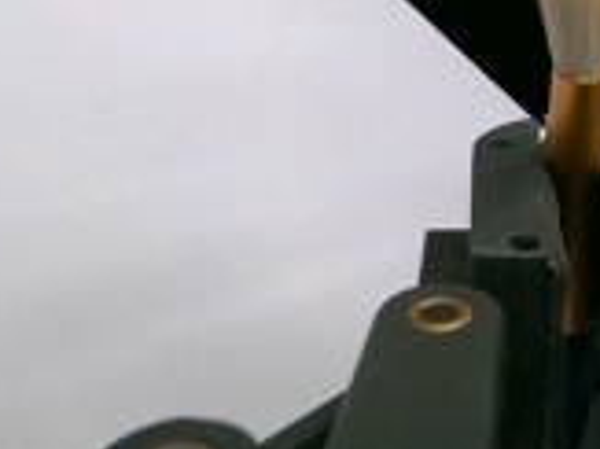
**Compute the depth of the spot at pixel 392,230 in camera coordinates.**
It's about 373 millimeters away.

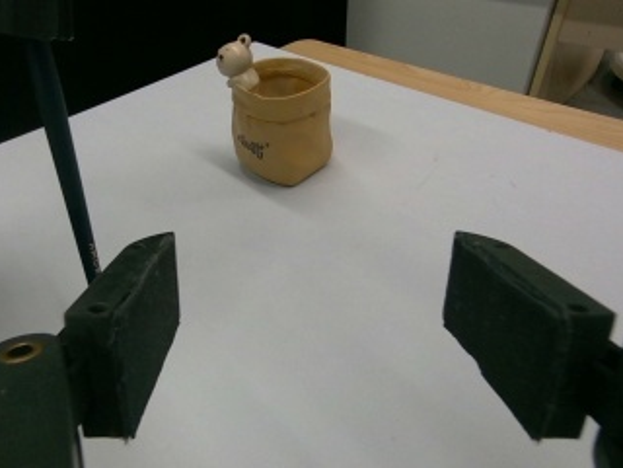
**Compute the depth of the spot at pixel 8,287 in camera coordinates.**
It's about 267 millimeters away.

